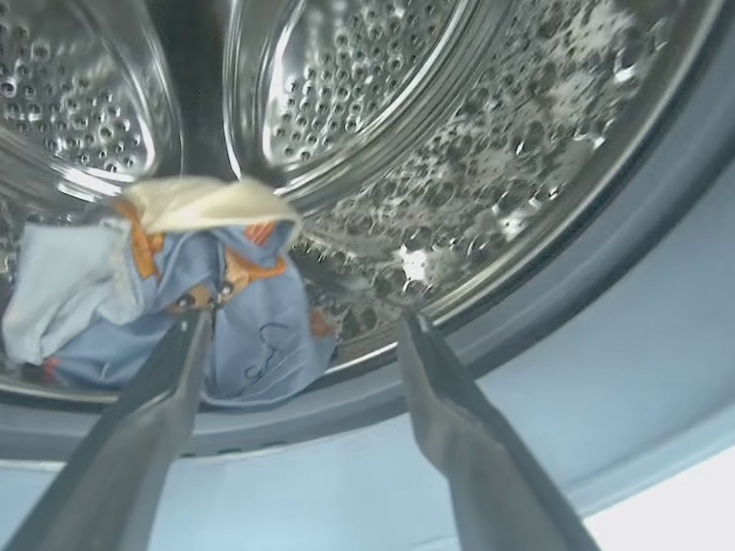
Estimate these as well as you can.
1. what is distance of the grey gasket at pixel column 668, row 339 to the camera
5.2 in
2. What's the z-distance of the surface at column 668, row 304 from the camera?
5.3 in
3. How much distance separates the camera from the surface at column 404, row 488?
7.1 in
4. How far back from the lens is the surface at column 618, row 453?
5.4 in
5. Taking 8.8 in as the threshold, is the surface at column 641, row 401 beyond it from the camera?
Nope
6. Give the depth of the surface at column 676, row 362 relative to the camera.
5.1 in
